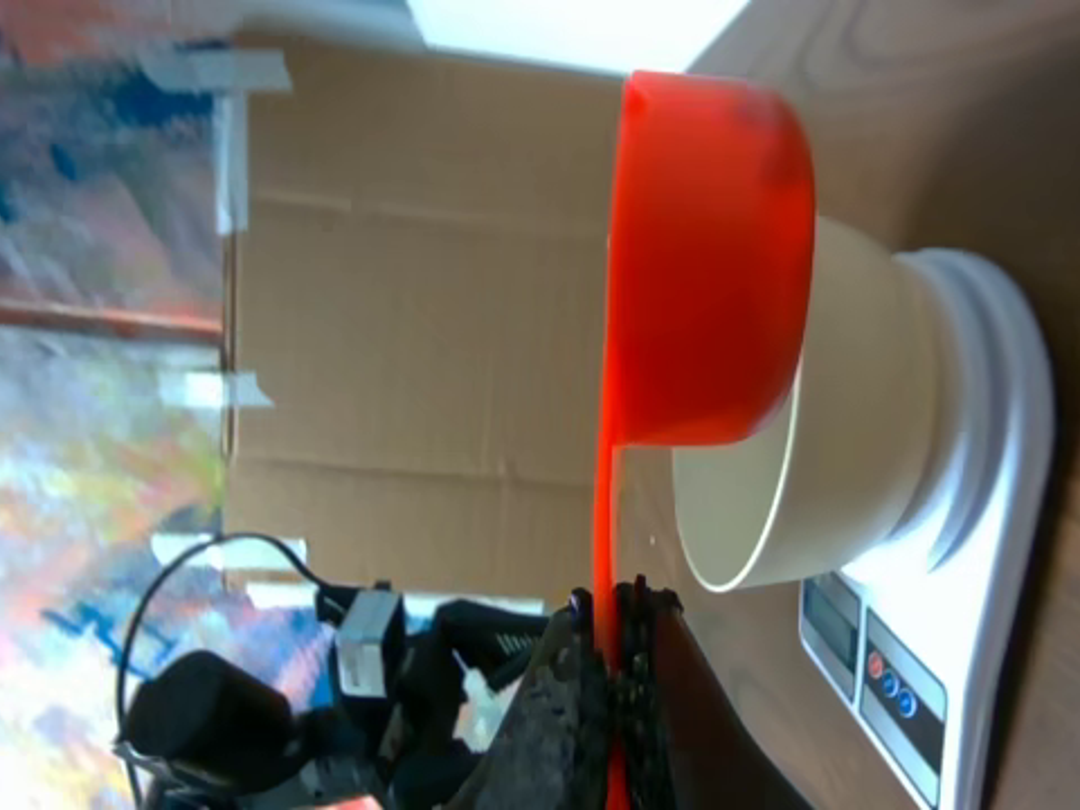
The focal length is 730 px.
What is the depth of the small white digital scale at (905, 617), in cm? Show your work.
Real size ≈ 21.6 cm
Edge pixels: (879, 750), (980, 258)
Size in the image = √((980 - 879)² + (750 - 258)²) = 502 px
Depth = focal length · real size / size in the image = 730 · 21.6 / 502 = 31.4 cm
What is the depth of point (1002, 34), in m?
0.311
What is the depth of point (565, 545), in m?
1.171
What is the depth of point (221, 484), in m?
1.104
